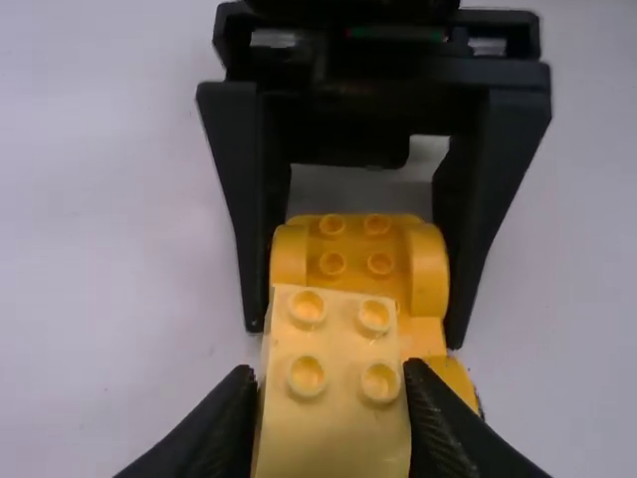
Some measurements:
Prompt: From where the camera sits, does the surface at (27, 338) lie nearer than the surface at (216, 74)?
a) Yes b) No
Response: a

Prompt: From where the camera sits, does the surface at (16, 387) lie nearer than the surface at (492, 95)?
a) No b) Yes
Response: a

Prompt: From where the camera sits, does the surface at (185, 346) lie nearer than the surface at (502, 84)?
a) No b) Yes
Response: a

